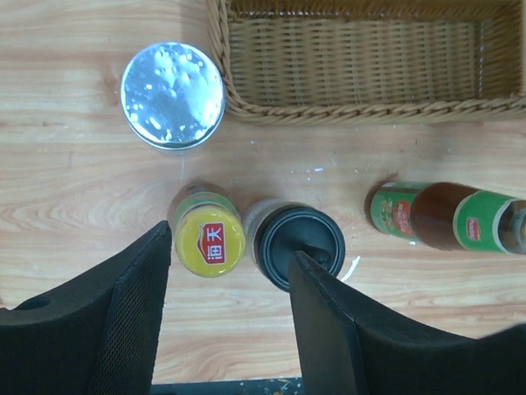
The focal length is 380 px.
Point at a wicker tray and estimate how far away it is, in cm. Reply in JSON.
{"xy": [353, 58], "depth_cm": 35.7}
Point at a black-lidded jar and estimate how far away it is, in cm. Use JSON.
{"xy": [289, 227], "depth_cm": 25.8}
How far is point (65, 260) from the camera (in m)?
0.352
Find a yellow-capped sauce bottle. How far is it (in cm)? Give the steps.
Location: (451, 216)
Edge pixels: (476, 251), (484, 190)
Span in the image = sqrt((484 - 476)**2 + (251 - 190)**2) = 62 px
Real span ~ 4.0 cm
Depth = focal length * real span / span in the image = 380 * 4.0 / 62 = 24.5 cm
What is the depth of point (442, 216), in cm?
26.4
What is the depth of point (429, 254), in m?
0.390
